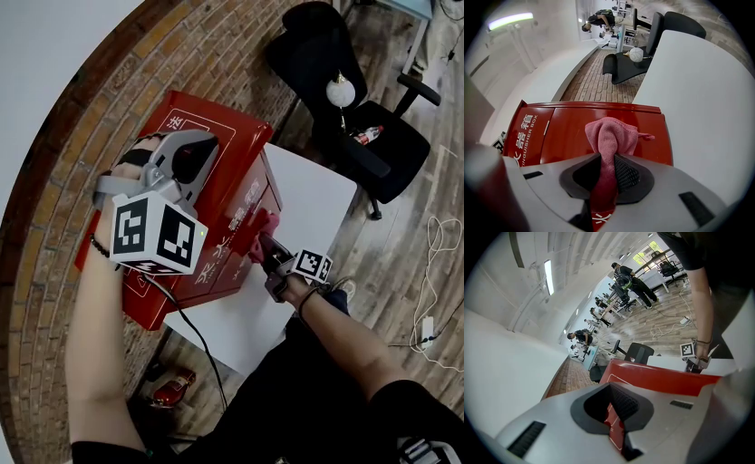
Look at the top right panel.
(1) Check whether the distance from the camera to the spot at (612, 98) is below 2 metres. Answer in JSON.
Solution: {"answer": true}
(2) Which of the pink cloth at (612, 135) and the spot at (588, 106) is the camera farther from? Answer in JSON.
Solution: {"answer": "spot at (588, 106)"}
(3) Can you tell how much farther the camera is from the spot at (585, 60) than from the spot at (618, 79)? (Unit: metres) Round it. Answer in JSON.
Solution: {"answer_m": 0.47}
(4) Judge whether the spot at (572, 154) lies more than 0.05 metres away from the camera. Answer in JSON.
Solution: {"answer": true}
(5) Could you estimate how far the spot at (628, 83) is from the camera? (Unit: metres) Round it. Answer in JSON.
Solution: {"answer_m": 0.87}
